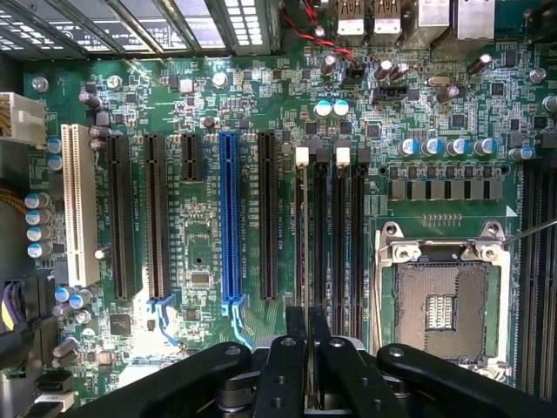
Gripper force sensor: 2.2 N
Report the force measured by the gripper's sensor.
The gripper's force sensor reads 2.2 N.

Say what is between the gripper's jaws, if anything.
A thin, pale strip seen edge-on appears to be between the jaws.

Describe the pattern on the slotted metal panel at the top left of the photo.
Rows of small bright holes

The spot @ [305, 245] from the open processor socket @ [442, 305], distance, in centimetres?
8.5 centimeters

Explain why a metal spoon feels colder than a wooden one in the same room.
Metal conducts heat away from your hand faster than wood does.

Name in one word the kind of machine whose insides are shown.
Computer

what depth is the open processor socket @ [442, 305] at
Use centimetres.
19.0 centimeters

